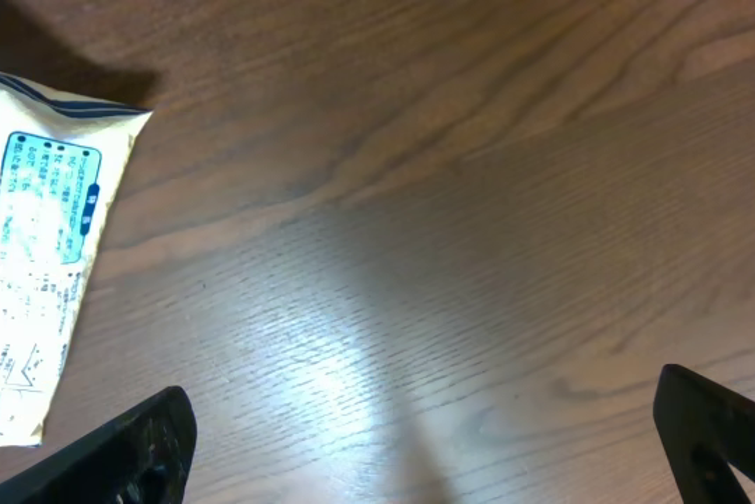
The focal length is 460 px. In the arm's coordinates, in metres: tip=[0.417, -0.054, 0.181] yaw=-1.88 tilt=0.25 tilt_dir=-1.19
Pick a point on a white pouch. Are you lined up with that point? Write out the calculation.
White pouch: at (49, 137)
Going straight down, the gripper lands at: (353, 226)
Gap right in the picture: about -0.132 m
Gap up in the picture: about 0.053 m
Picture right, in the arm's axes = (cos(yaw), sin(yaw)) = (cos(-1.88), sin(-1.88)) = (-0.304, -0.953)
Picture up, in the arm's axes = (-sin(yaw), cos(yaw)) = (0.953, -0.304)
Move = gap right * picture right + gap up * picture up = -0.132 * (-0.304, -0.953) + 0.053 * (0.953, -0.304) = (0.091, 0.110) m
New position = tip + move = (0.417, -0.054) + (0.091, 0.110) = (0.508, 0.056) m
Distance to move = sqrt(0.091^2 + 0.110^2) = 0.143 m
Lined up (within 0.02 m)? 0.143 >= 0.02, so no
